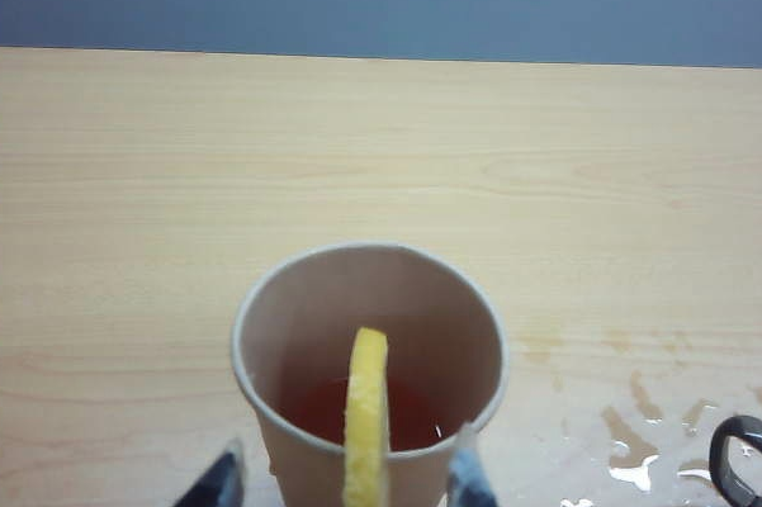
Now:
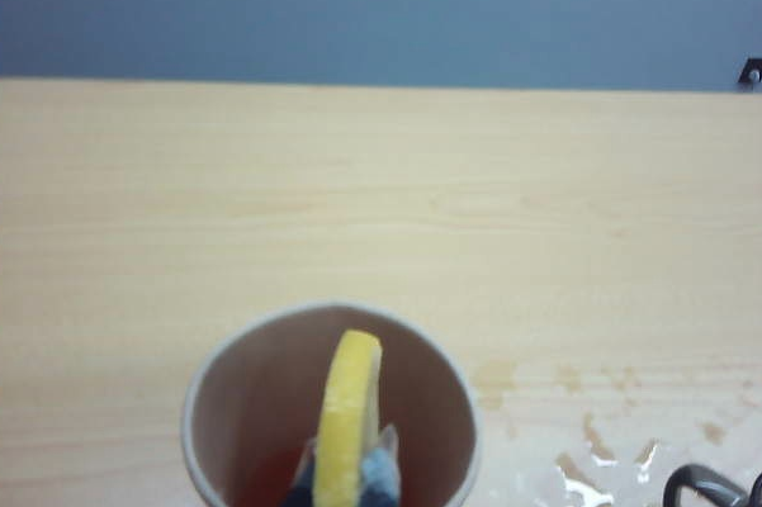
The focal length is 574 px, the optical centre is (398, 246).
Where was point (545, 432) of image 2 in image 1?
[591, 387]
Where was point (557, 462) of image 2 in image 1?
[602, 414]
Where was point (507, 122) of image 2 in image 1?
[564, 94]
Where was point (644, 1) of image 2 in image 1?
out of view
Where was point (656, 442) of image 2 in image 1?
[705, 403]
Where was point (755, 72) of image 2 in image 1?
out of view
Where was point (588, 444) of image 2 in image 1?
[635, 400]
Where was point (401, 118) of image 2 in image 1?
[455, 89]
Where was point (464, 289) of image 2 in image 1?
[514, 251]
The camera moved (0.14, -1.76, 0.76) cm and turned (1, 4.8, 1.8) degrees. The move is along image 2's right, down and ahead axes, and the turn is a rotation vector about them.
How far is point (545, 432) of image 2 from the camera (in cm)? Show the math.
In image 1: (591, 387)
Lens distortion: small
With the camera's turn undone = (591, 387) rotated by (-1, -4.8, -1.8) degrees = (544, 389)
Shift in y = 389 - 432 = -43 px
Pixels from centre = 389 - 246 = 143 px
Depth = (focal length × move down - pixels from centre × move ahead) / shift = (574 × (-1.76) - 143 × 0.76) / (-43) = (-1010.24 - 108.68) / (-43) = -1118.92 / (-43) = 26.0 cm
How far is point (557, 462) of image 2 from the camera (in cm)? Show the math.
In image 1: (602, 414)
Lens distortion: small
With the camera's turn undone = (602, 414) rotated by (-1, -4.8, -1.8) degrees = (555, 415)
Shift in y = 415 - 462 = -47 px
Pixels from centre = 415 - 246 = 169 px
Depth = (focal length × move down - pixels from centre × move ahead) / shift = (574 × (-1.76) - 169 × 0.76) / (-47) = (-1010.24 - 128.44) / (-47) = -1138.68 / (-47) = 24.2 cm
